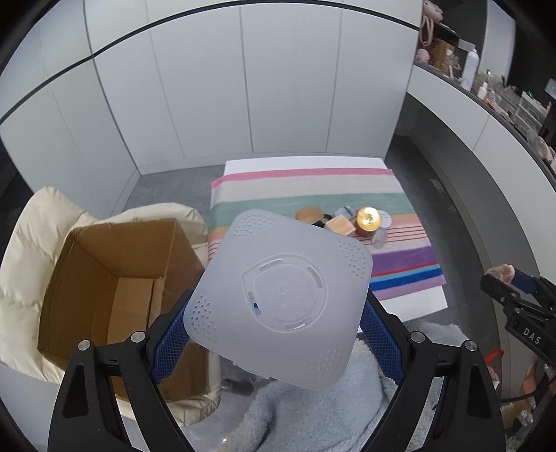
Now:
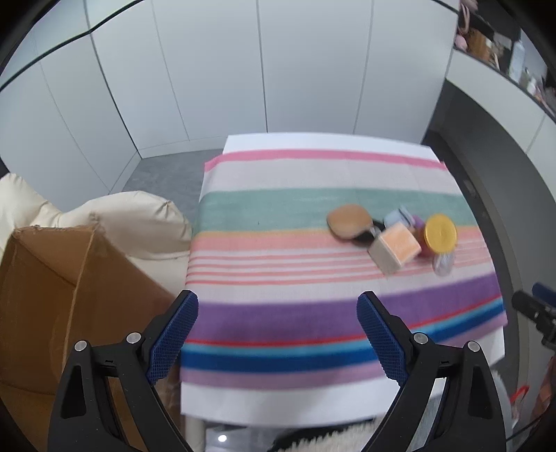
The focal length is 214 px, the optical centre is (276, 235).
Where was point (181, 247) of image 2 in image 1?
[202, 239]
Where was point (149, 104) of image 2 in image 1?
[149, 127]
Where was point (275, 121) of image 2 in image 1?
[258, 139]
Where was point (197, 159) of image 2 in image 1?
[193, 175]
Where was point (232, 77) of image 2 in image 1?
[222, 104]
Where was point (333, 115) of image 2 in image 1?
[307, 133]
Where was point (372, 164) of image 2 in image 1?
[329, 177]
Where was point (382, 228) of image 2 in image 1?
[329, 219]
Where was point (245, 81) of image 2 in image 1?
[232, 107]
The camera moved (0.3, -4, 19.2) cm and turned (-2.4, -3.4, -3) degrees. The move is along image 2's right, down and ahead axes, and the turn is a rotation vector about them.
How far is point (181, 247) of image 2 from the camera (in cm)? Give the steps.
In image 1: (202, 239)
Lens distortion: too large to triangulate
Depth by eye ≈ 34.0 cm
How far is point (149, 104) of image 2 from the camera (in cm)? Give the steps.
In image 1: (149, 127)
Lens distortion: too large to triangulate
Depth by eye ≈ 86.7 cm
